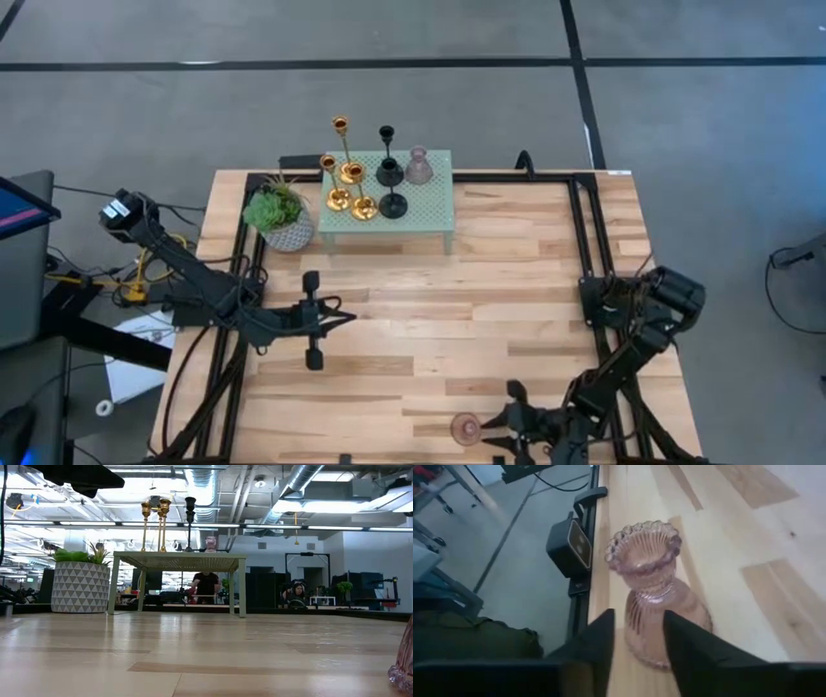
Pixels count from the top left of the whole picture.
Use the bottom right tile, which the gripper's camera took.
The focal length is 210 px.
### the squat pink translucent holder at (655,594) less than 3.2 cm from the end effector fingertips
Yes

